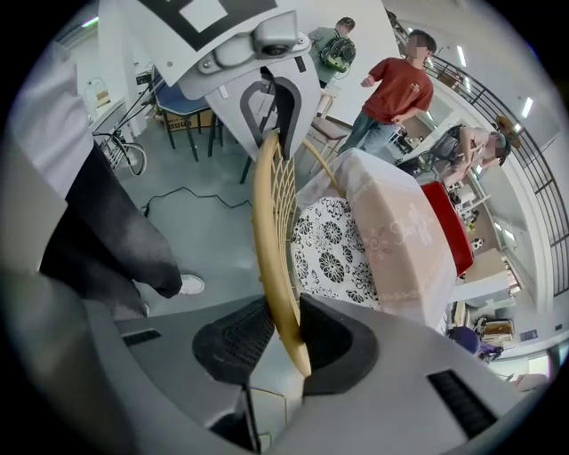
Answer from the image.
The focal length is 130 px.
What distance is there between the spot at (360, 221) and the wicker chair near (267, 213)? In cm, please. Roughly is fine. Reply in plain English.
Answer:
Going straight from the spot at (360, 221) to the wicker chair near (267, 213) covers 38 cm.
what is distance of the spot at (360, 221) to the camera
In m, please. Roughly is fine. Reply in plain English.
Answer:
The depth of the spot at (360, 221) is 0.40 m.
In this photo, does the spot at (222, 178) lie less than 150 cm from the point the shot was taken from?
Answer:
Yes
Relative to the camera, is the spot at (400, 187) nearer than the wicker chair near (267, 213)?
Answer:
No
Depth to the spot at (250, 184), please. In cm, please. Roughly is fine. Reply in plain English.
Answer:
The spot at (250, 184) sits 102 cm from the camera.
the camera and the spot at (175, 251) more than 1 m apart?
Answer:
No
